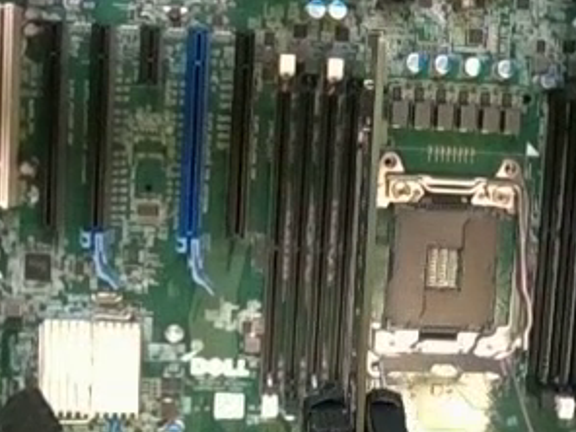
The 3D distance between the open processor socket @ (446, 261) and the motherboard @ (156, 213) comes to 13 centimetres.
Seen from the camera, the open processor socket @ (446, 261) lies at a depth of 35 centimetres.
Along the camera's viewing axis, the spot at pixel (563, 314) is 36 centimetres out.
